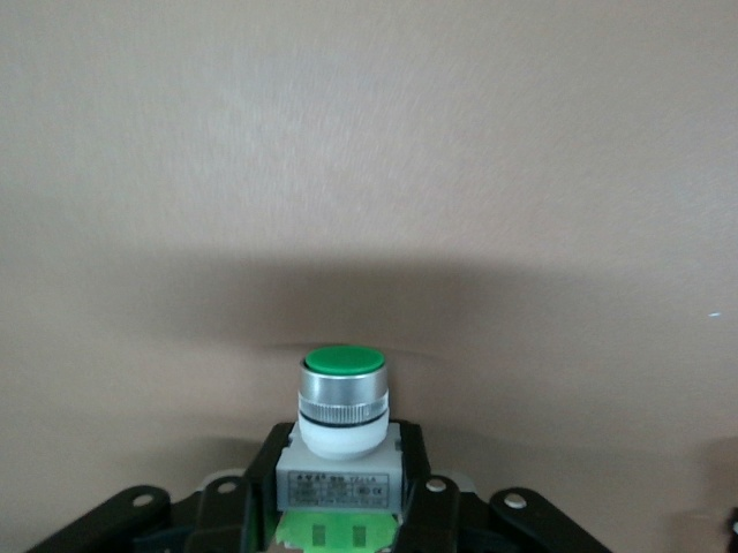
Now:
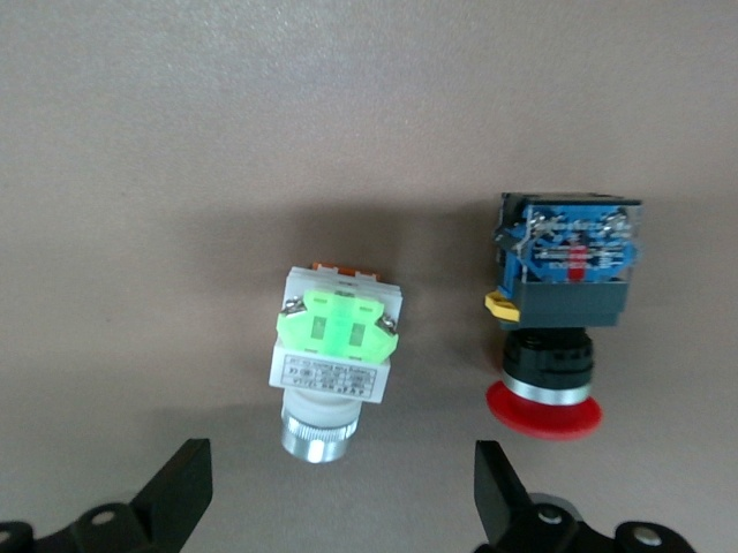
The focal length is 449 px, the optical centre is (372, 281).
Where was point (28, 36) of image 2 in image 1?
out of view
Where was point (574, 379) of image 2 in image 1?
out of view
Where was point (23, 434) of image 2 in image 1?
out of view
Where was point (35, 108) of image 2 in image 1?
out of view
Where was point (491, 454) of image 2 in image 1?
on the gripper
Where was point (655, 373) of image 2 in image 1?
out of view
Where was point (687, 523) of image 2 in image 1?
out of view
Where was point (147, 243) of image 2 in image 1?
out of view
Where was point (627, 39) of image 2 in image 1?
out of view
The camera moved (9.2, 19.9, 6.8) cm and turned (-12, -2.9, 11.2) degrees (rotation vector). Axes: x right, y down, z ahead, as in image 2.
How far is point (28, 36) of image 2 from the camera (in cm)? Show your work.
Match in image 1: out of view, so can't triangulate
Depth: about 13.2 cm
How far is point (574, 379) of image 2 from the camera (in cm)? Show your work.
Match in image 1: out of view, so can't triangulate
Depth: about 14.9 cm
